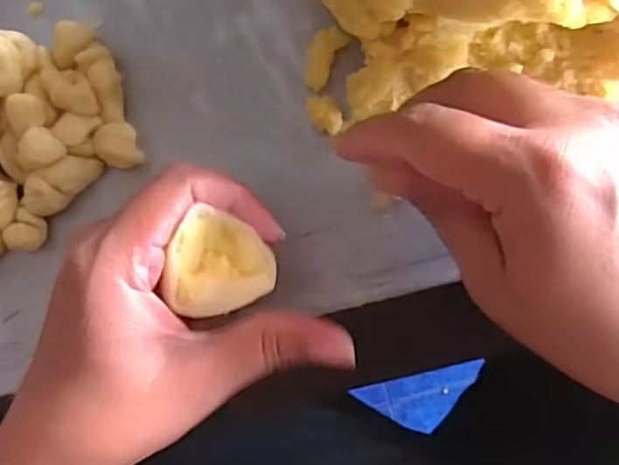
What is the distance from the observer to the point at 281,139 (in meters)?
0.30

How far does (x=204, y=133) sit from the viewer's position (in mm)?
307

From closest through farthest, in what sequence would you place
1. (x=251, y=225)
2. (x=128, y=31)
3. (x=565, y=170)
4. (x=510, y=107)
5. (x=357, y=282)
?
(x=565, y=170), (x=510, y=107), (x=251, y=225), (x=357, y=282), (x=128, y=31)

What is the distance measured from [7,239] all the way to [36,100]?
0.07 m

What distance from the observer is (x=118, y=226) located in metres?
0.22

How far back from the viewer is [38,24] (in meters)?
0.32

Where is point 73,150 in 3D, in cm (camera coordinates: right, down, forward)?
(-11.3, -3.9, 30.1)

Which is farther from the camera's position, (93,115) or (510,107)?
(93,115)

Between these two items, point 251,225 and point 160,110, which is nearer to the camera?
point 251,225

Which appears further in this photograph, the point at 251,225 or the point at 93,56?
the point at 93,56

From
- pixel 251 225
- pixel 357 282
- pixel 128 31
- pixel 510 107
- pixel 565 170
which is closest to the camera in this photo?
pixel 565 170

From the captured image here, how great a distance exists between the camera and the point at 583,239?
0.18m

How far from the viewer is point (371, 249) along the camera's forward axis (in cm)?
29.2

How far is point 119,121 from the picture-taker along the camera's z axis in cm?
30.9

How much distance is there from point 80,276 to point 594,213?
0.17 m

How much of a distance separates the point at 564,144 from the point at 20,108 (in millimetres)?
233

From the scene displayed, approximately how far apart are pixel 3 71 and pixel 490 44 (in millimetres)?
218

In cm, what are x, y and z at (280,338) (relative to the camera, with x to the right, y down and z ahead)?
(-1.1, 4.1, 24.3)

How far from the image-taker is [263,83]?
0.30 meters

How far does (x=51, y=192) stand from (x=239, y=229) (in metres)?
0.11

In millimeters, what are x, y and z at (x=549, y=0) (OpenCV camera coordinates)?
(73, -70, 190)

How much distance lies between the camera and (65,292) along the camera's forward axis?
0.746 ft

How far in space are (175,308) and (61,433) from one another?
0.193 ft
